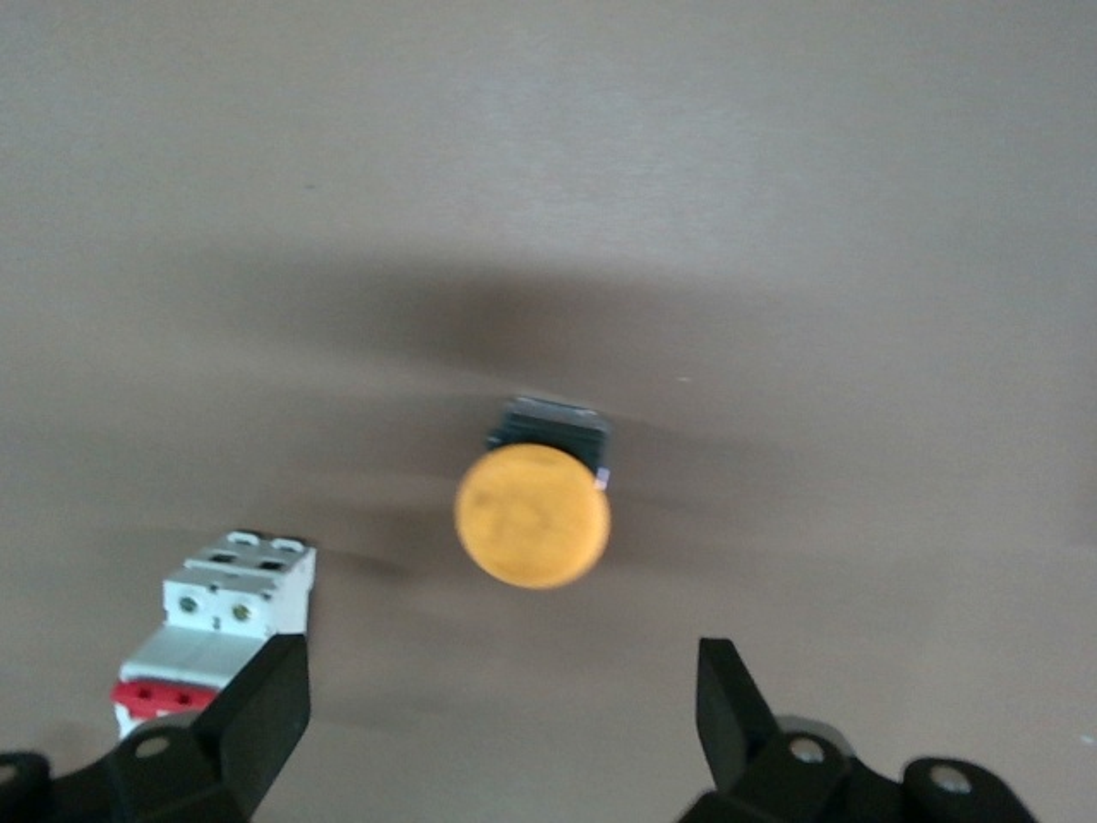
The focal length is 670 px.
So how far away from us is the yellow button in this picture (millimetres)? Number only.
169
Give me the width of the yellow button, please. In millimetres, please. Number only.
40
